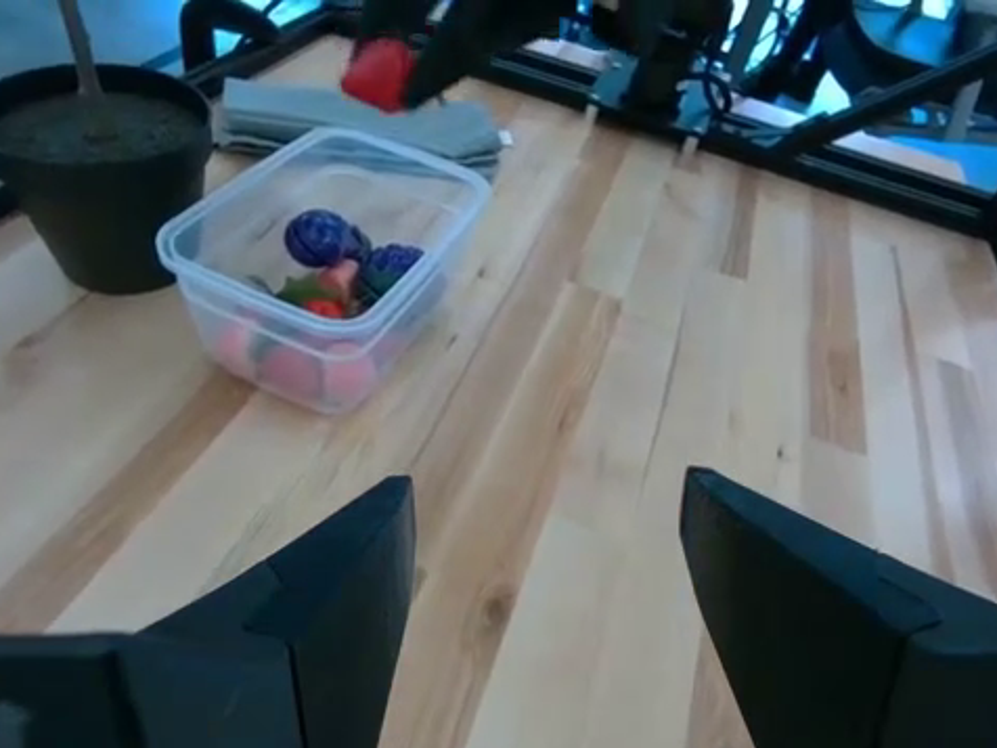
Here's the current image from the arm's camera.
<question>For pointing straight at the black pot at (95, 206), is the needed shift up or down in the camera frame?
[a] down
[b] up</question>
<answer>[b] up</answer>
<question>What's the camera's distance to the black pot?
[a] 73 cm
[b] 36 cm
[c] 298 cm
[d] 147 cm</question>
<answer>[b] 36 cm</answer>
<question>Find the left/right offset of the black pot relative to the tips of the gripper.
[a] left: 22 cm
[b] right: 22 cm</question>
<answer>[a] left: 22 cm</answer>
